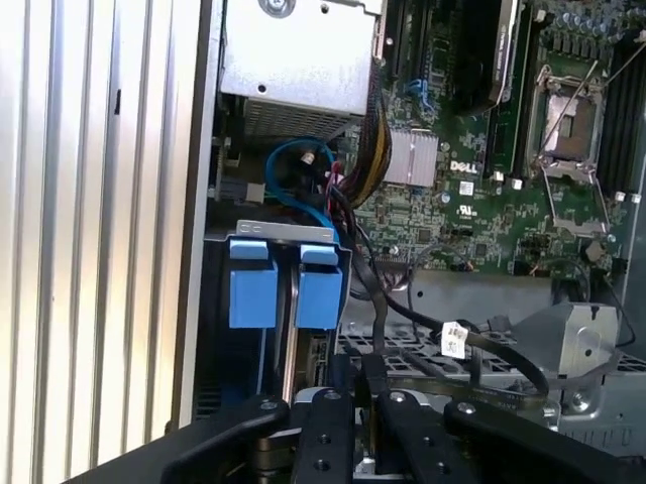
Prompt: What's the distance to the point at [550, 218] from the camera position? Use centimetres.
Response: Roughly 37.3 centimetres from the viewpoint.

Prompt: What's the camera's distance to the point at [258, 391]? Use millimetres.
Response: 223 millimetres.

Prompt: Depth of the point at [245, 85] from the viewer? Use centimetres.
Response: Looks like 16.0 centimetres.

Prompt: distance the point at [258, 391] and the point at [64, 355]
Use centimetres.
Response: Approximately 18.9 centimetres.

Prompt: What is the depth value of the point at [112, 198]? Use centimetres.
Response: Roughly 30.7 centimetres.

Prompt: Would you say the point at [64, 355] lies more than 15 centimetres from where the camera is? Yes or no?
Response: yes

